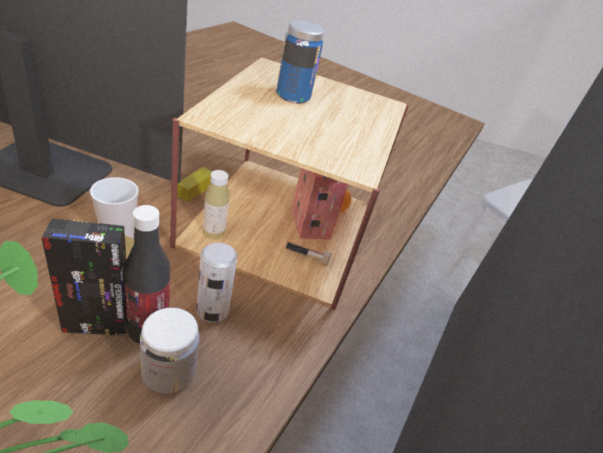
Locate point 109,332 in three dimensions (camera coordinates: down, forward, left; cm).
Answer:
(15.7, 68.0, 28.6)

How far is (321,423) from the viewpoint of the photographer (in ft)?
4.976

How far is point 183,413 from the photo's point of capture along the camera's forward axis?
0.618 meters

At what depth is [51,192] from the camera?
88.6 centimetres

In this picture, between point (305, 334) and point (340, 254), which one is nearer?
point (305, 334)

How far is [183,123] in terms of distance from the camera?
688 millimetres

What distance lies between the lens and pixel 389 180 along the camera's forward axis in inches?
46.86

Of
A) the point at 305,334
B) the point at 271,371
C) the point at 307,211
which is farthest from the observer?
the point at 307,211

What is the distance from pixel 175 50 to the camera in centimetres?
70.2

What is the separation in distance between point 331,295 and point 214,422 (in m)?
0.303

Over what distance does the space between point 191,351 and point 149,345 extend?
0.176ft

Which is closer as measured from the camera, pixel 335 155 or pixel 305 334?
pixel 335 155

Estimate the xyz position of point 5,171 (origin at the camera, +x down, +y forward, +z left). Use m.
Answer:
(-0.109, 0.905, 0.588)

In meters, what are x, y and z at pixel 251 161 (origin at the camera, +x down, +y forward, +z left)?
(-0.158, 1.112, 0.123)

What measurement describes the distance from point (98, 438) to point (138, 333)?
0.850 feet

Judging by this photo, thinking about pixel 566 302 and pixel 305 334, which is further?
pixel 305 334

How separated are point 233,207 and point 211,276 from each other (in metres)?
0.319

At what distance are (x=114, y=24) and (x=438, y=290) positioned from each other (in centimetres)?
180.4

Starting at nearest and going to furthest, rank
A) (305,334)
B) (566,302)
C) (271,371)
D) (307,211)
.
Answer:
(566,302)
(271,371)
(305,334)
(307,211)

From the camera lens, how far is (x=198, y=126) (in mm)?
685

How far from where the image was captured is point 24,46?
2.476 feet

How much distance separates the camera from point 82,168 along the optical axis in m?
0.960

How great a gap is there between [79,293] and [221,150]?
0.599m
